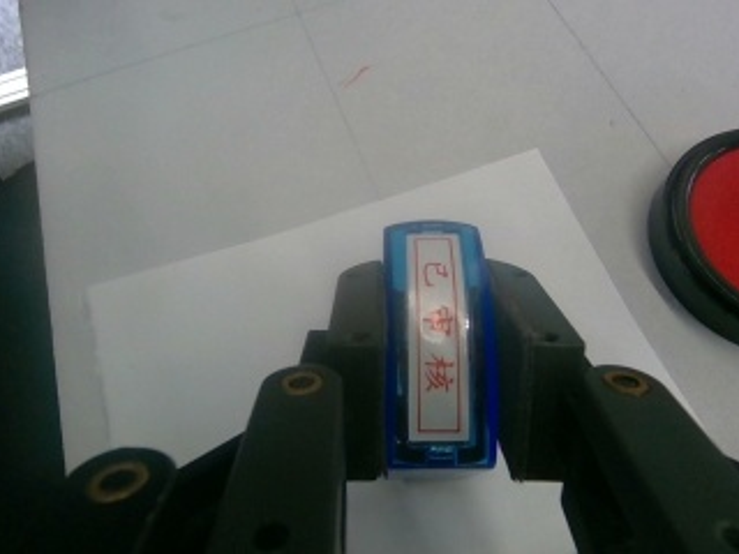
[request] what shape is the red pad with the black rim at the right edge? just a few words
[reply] round
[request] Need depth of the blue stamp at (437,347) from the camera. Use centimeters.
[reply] 9
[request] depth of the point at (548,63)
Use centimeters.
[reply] 18
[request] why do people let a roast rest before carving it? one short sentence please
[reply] resting helps the meat hold on to its juices when you cut it.
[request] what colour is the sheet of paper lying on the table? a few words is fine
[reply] white
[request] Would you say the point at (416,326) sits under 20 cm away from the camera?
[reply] yes
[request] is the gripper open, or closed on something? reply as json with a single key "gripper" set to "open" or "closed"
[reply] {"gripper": "closed"}
